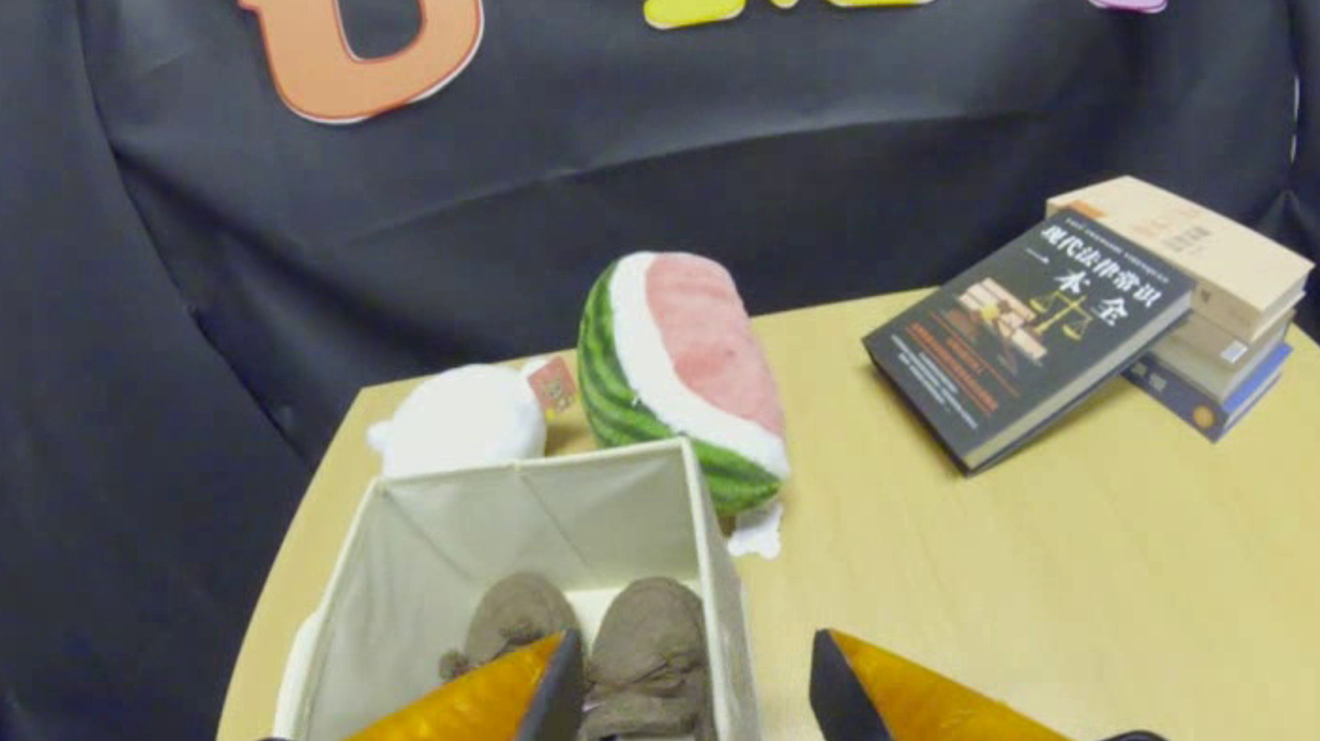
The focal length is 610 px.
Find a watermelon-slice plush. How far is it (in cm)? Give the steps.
Position in the image: (674, 372)
Opposite edges: (590, 423), (761, 353)
Span in pixels = sqrt((761 - 590)^2 + (423 - 353)^2) = 185 px
Real span: about 14.4 cm
Distance = focal length * real span / span in pixels = 610 * 14.4 / 185 = 47.5 cm
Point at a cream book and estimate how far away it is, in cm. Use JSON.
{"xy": [1177, 221], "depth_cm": 47.5}
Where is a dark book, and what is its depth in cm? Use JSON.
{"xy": [1060, 306], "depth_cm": 45.8}
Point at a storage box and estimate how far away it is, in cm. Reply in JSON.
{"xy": [583, 519], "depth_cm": 34.7}
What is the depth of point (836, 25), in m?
0.59
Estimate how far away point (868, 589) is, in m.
0.38
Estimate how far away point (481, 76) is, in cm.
59.2
